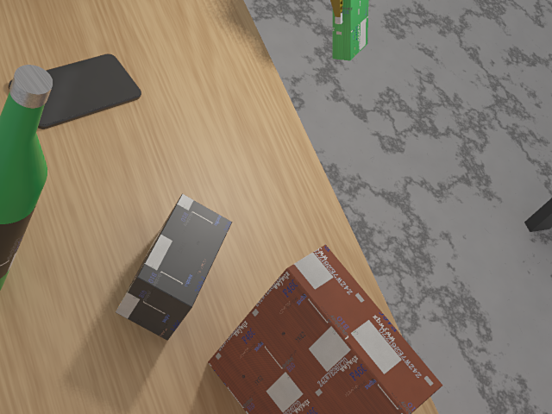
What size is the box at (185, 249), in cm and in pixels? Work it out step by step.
Actual size ≈ 14.6 cm
Endpoints: (144, 327), (208, 208)
Apparent size = √((208 − 144)² + (327 − 208)²) = 135 px
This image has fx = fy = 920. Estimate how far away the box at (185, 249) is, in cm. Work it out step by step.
Distance = focal length × actual size ÷ apparent size = 920 × 14.6 ÷ 135 = 99.5 cm
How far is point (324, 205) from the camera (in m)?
1.208
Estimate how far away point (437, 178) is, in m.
2.426
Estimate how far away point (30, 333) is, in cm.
93.1
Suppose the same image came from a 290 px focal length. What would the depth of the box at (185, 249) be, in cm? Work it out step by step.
Distance = focal length × actual size ÷ apparent size = 290 × 14.6 ÷ 135 = 31.4 cm
